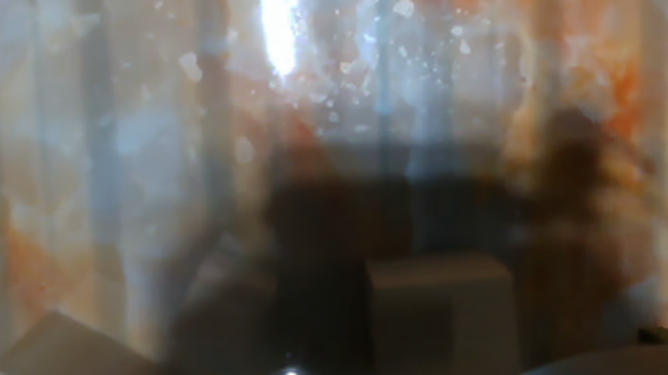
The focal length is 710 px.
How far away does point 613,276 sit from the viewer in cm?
30.5

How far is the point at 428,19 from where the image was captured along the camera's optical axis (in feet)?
0.944

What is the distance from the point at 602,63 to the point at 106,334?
23.5 centimetres

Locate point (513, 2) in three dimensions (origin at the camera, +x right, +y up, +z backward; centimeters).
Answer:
(7.4, 7.6, -28.8)

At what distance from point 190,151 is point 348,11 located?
85mm

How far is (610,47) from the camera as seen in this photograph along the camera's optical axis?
0.292 metres

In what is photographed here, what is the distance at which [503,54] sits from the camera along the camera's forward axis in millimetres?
291

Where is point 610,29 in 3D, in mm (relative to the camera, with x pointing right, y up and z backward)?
(115, 66, -291)

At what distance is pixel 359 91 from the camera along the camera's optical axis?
29.0 cm

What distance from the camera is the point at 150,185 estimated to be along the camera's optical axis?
291mm

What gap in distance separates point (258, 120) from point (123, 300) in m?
0.093

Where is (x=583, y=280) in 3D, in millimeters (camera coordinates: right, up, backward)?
(108, -40, -304)

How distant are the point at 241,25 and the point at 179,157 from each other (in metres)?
0.059

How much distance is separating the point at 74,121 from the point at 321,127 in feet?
0.322

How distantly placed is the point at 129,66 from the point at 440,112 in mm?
127

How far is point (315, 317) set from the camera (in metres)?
0.301

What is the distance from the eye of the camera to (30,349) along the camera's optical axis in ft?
0.851

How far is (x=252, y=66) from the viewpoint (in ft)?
0.942
